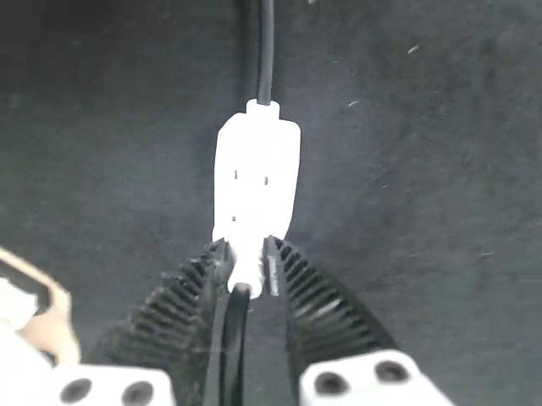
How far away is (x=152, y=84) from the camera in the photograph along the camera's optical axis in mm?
144

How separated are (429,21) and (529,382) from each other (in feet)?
0.701

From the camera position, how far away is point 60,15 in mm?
134

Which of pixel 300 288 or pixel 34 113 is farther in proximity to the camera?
pixel 34 113

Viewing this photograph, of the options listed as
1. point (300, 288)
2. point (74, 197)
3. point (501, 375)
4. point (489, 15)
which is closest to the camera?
point (300, 288)

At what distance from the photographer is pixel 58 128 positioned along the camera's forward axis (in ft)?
0.500

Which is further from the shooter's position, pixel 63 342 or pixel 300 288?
pixel 63 342

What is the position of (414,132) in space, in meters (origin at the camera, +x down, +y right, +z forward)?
(-0.026, 0.058, 0.152)

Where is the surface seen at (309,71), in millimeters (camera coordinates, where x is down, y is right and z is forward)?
(-46, 16, 141)

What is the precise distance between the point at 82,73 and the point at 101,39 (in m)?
0.015

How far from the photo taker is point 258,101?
0.138 metres

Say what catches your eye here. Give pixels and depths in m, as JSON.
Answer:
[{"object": "plug", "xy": [246, 273], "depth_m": 0.129}, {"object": "white socket", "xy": [259, 164], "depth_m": 0.137}, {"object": "black table", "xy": [441, 170], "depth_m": 0.160}]

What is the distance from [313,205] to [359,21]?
74mm

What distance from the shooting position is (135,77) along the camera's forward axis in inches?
5.63

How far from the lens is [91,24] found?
0.135 metres

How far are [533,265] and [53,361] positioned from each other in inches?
9.75

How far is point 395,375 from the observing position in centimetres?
7.6

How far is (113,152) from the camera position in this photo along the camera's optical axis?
15.7cm
